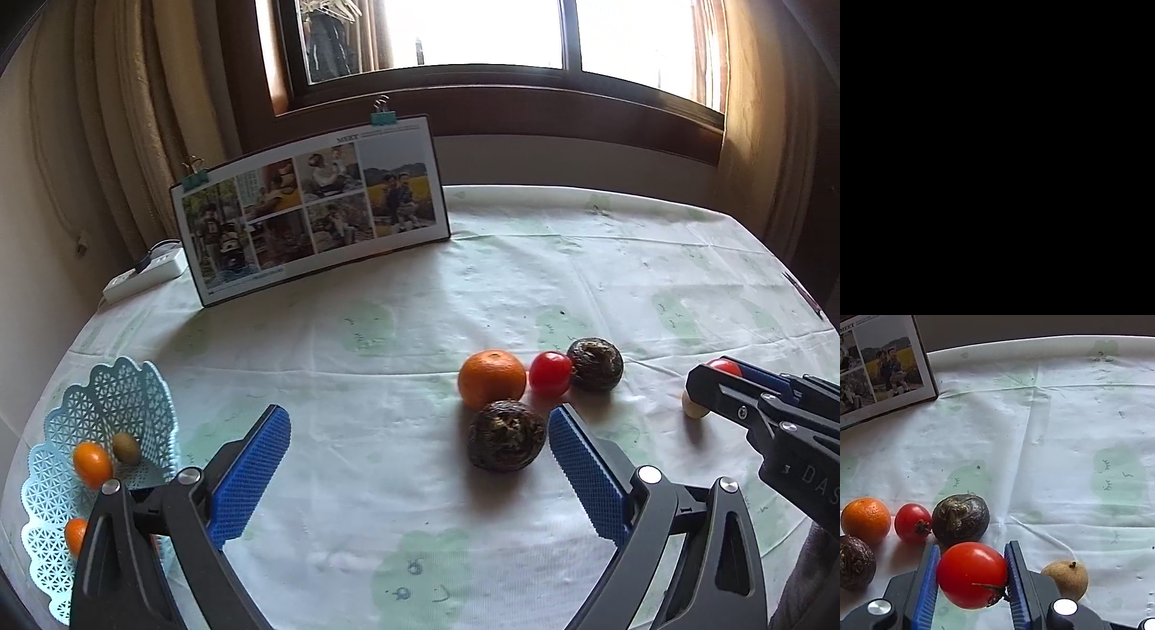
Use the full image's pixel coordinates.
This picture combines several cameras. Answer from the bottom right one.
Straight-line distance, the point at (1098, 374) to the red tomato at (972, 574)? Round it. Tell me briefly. About 30 centimetres apart.
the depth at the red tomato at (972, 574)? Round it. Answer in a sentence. It's 10 centimetres away.
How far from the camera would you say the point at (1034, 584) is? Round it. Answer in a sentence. The depth is 9 centimetres.
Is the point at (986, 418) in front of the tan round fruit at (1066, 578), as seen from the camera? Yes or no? no
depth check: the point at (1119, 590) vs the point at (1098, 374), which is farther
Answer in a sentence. The point at (1098, 374) is further away.
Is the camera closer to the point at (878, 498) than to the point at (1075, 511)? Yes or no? no
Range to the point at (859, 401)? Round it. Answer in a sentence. The depth is 36 centimetres.
